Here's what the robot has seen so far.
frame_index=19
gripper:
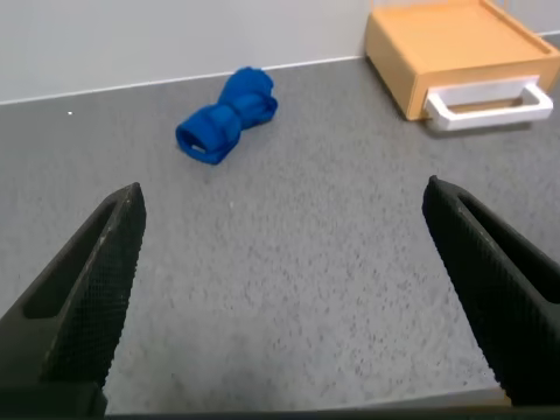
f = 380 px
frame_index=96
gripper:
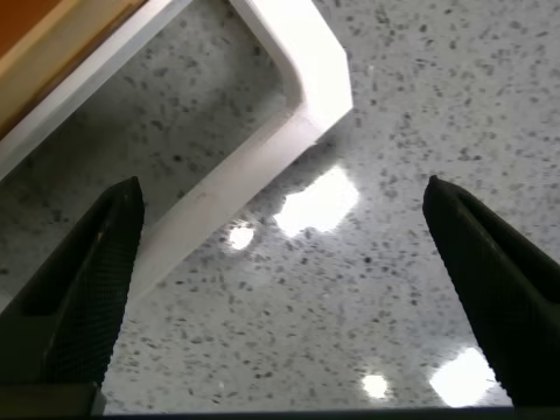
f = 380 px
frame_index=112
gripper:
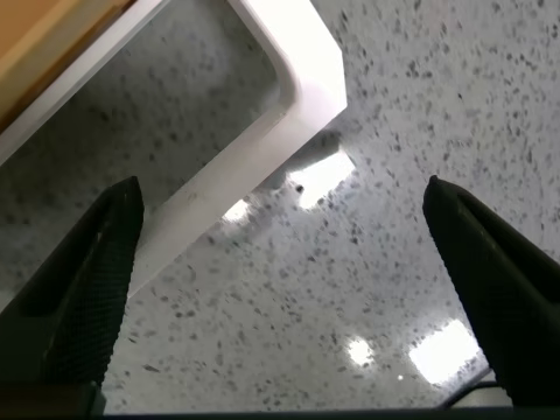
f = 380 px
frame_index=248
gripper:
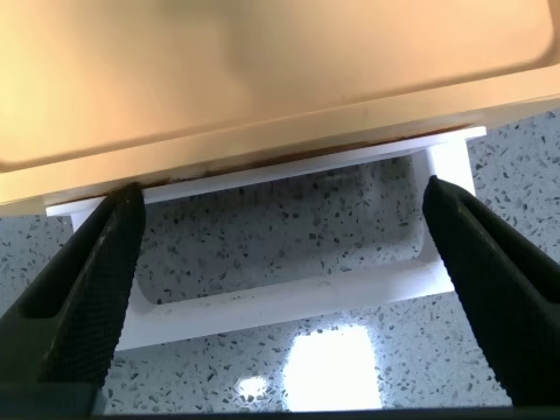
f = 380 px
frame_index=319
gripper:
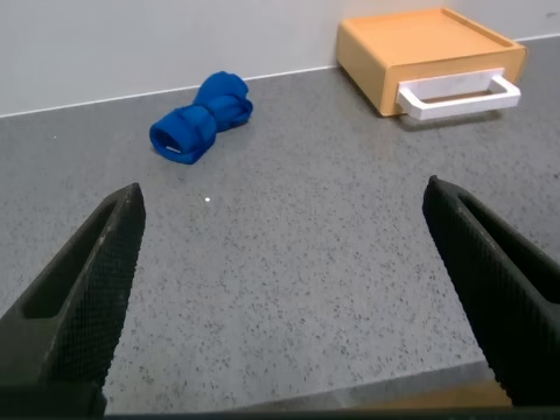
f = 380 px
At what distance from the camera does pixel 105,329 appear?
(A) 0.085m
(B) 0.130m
(A) 0.085m
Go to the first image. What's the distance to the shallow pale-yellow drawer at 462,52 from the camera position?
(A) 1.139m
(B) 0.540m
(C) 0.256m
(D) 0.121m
(B) 0.540m
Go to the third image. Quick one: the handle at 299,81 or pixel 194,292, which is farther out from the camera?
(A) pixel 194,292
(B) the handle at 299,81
(A) pixel 194,292
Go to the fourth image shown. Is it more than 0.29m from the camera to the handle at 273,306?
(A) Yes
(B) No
(B) No
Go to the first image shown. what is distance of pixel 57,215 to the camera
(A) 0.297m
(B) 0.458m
(B) 0.458m
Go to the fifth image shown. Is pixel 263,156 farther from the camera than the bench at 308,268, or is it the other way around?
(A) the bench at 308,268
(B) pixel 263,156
(B) pixel 263,156
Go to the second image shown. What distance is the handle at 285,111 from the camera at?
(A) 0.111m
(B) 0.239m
(A) 0.111m
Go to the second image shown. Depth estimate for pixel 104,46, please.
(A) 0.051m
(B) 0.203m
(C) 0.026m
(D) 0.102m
(D) 0.102m
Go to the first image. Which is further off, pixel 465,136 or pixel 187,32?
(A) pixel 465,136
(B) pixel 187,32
(B) pixel 187,32
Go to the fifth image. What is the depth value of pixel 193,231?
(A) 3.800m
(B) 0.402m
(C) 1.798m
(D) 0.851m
(B) 0.402m
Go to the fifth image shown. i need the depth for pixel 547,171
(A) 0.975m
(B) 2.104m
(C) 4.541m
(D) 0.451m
(D) 0.451m
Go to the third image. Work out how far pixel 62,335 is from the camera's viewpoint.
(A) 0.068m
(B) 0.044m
(A) 0.068m
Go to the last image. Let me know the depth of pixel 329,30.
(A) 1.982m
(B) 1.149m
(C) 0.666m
(C) 0.666m
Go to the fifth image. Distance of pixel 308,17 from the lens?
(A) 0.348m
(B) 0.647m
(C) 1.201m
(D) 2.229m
(B) 0.647m
